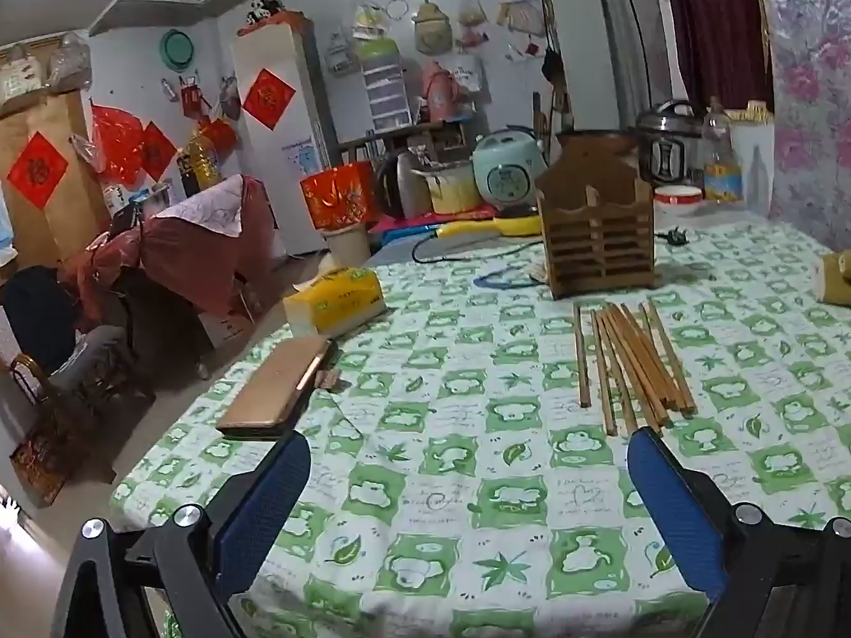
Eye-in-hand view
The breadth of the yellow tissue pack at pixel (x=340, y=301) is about 8.2 centimeters.
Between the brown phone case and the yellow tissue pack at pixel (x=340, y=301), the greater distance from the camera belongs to the yellow tissue pack.
